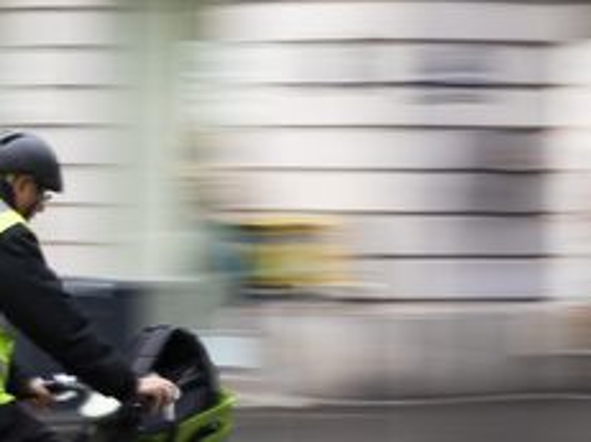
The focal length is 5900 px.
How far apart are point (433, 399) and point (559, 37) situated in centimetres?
276

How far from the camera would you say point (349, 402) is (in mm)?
38578

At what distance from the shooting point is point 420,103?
3907cm

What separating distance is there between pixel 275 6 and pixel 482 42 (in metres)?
1.92

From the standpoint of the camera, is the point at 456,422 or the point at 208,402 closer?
the point at 208,402

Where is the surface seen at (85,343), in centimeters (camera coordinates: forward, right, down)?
(1477, -53, 31)

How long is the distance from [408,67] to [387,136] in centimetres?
49

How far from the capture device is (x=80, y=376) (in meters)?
14.9

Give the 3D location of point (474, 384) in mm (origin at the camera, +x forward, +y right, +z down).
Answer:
(39055, 1184, 1083)

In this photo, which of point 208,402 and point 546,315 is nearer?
point 208,402

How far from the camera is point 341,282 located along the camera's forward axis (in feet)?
130

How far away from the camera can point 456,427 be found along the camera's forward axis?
34.6 meters

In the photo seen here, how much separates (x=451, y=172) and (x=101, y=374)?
24595 mm

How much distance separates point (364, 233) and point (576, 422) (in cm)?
465

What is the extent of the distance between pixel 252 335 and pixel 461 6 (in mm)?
2937

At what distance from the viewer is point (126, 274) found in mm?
44211

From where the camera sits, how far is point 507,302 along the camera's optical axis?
39.6 m

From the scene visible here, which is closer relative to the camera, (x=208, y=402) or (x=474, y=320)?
(x=208, y=402)

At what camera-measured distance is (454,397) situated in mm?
38929

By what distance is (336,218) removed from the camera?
1564 inches

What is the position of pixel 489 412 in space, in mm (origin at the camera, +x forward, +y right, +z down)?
(36368, 1197, 1182)
